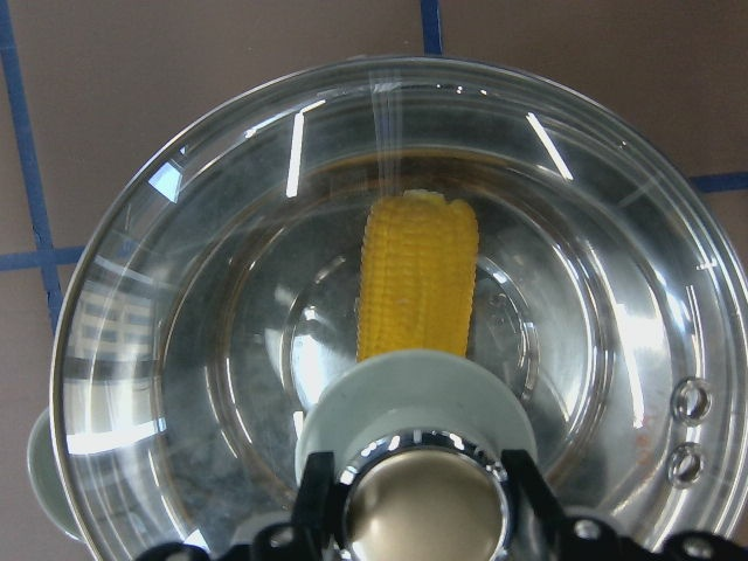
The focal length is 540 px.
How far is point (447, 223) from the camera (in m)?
0.222
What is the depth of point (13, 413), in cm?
33.9
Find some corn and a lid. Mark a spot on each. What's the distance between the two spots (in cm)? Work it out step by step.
Corn: at (418, 254), depth ≈ 22.1 cm
Lid: at (206, 332), depth ≈ 22.9 cm
Difference in the image plane ≈ 9.5 cm
Depth difference = 22.9 - 22.1 = 0.8 cm
Total distance = √(difference in the image plane² + depth difference²) = √(9.5² + 0.8²) = 9.5 cm
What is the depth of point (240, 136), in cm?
17.9
